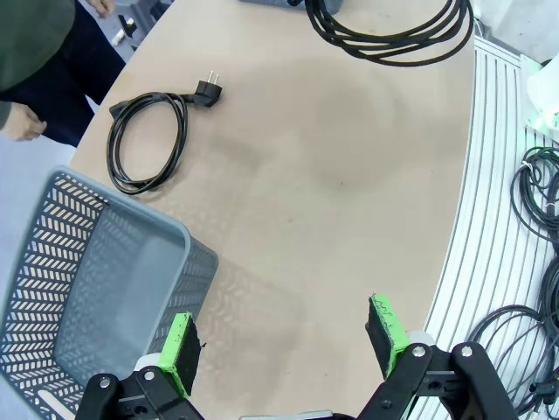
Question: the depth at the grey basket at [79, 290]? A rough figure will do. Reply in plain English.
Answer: The grey basket at [79, 290] sits 40cm from the camera.

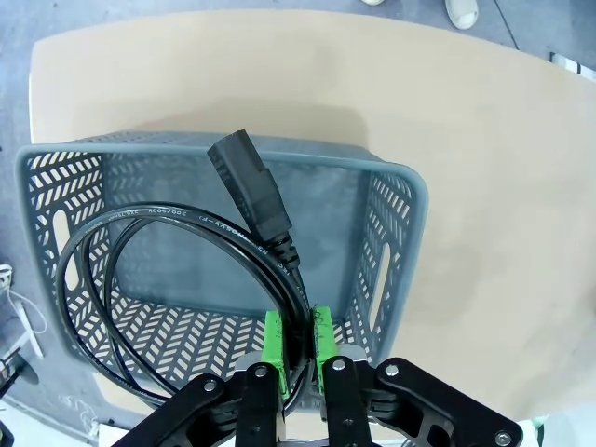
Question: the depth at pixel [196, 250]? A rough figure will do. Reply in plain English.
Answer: Pixel [196, 250] sits 35cm from the camera.

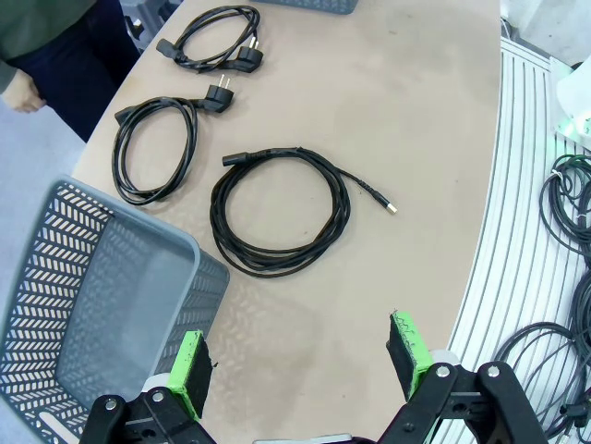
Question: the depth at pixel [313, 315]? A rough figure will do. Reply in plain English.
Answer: Pixel [313, 315] sits 38cm from the camera.

